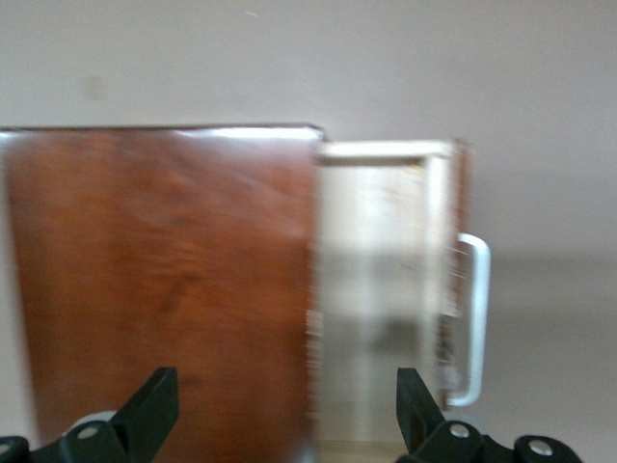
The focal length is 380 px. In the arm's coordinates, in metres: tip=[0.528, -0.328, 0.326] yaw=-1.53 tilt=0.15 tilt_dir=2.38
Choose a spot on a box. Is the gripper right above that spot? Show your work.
Box: at (164, 280)
Going straight down, the gripper lands at: (316, 284)
Offset right in the picture ≈ -0.123 m
Offset up in the picture ≈ 0.003 m
Picture right, in the arm's axes = (cos(yaw), sin(yaw)) = (cos(-1.53), sin(-1.53)) = (0.041, -0.999)
Picture up, in the arm's axes = (-sin(yaw), cos(yaw)) = (0.999, 0.041)
Move = offset right × picture right + offset up × picture up = -0.123 × (0.041, -0.999) + 0.003 × (0.999, 0.041) = (-0.002, 0.123) m
Target = tip + move = (0.528, -0.328) + (-0.002, 0.123) = (0.526, -0.205) m
Length of the move = √((-0.002)² + 0.123²) = 0.123 m
Lined up (within 0.02 m)? 0.123 ≥ 0.02, so no
